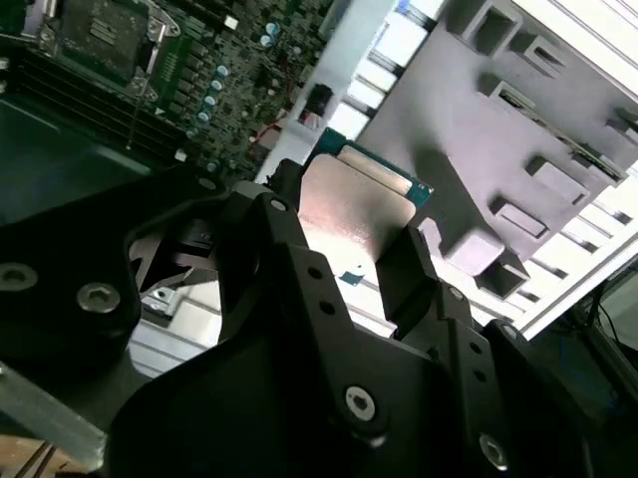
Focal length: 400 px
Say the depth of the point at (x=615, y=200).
37.3 cm
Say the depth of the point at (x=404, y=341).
11.8 cm
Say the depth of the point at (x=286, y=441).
6.1 cm
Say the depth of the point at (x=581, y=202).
35.5 cm
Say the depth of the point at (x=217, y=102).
32.1 cm
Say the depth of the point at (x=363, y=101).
33.5 cm
